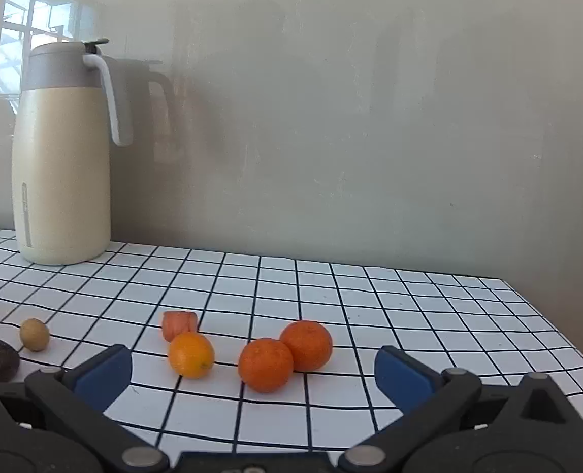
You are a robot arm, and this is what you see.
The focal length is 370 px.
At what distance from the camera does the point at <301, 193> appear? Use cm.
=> ~53.0 cm
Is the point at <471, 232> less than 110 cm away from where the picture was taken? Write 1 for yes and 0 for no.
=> 1
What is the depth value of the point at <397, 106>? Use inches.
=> ~19.7 in
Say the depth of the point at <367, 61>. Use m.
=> ~0.481 m
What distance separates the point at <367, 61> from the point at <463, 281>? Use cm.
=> ~34.3 cm
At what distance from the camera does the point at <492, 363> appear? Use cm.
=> ~32.3 cm
